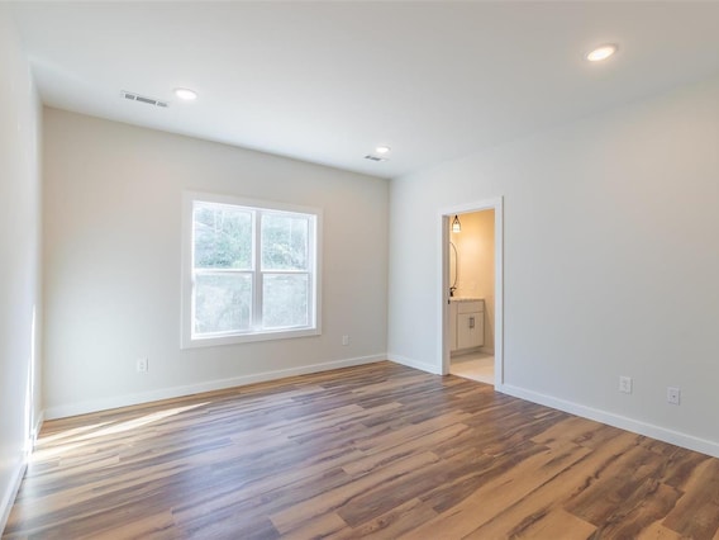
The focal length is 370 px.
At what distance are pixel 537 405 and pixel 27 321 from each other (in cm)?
417

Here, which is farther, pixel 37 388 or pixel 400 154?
pixel 400 154

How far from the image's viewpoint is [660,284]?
2790 millimetres

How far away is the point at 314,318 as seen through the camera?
482 cm

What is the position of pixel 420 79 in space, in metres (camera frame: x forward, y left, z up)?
(2.70, -0.45, 1.38)

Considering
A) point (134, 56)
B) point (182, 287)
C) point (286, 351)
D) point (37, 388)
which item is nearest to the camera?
point (134, 56)

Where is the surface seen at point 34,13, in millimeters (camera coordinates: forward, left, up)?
(2132, 1787, 1415)

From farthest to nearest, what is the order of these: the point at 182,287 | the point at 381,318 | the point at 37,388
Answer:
the point at 381,318, the point at 182,287, the point at 37,388

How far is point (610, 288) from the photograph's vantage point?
3.08 m

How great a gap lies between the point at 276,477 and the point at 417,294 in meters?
3.15

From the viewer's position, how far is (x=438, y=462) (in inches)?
97.7

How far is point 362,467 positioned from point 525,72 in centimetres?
288

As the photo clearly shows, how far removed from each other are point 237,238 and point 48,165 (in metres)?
1.71

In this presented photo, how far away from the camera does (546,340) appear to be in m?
3.56

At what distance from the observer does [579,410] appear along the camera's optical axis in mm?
3291

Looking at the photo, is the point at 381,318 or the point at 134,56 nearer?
the point at 134,56

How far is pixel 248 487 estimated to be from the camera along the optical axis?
87.3 inches

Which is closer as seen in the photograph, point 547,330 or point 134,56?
point 134,56

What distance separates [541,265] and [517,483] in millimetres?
2091

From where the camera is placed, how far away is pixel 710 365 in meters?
2.55

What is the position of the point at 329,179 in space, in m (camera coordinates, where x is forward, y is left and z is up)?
(4.94, 0.38, 1.19)

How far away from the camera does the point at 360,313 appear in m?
5.20

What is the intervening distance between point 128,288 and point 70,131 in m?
1.45
